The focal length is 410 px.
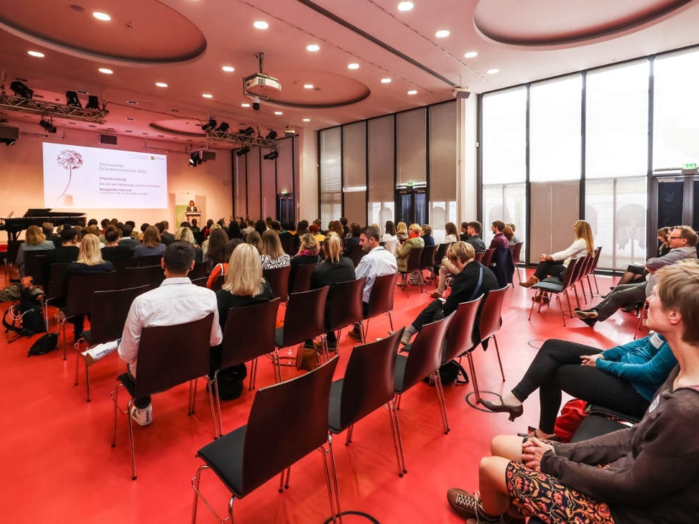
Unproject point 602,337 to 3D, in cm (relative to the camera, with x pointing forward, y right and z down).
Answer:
(498, 313, 93)

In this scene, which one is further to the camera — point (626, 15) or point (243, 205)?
point (243, 205)

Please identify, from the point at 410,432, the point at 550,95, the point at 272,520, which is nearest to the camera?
the point at 272,520

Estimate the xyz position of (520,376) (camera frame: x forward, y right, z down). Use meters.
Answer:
(3.85, 1.63, 1.09)

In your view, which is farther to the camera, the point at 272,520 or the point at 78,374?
the point at 78,374

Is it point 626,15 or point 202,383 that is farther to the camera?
point 626,15

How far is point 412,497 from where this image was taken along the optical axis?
2.32 meters

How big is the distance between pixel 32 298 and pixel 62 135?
12695mm

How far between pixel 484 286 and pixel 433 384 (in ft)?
3.29

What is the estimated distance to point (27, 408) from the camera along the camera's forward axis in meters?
3.43

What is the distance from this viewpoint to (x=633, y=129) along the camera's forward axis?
28.1ft

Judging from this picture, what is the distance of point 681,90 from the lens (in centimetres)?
797

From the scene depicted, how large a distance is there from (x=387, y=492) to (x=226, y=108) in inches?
470

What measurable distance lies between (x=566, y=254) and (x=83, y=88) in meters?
11.2

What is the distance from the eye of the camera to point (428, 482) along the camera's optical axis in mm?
2431

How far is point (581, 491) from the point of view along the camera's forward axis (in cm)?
145

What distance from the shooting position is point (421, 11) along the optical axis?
6.23 m

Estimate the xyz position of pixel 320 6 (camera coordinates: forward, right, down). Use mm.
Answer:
(6099, -419, -3780)

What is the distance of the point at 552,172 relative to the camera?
9875 millimetres

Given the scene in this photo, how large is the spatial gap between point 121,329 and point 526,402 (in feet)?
11.6

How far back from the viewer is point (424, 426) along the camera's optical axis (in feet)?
10.0

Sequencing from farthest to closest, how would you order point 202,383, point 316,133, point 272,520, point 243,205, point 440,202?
point 243,205 → point 316,133 → point 440,202 → point 202,383 → point 272,520

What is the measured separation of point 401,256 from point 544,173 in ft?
16.6
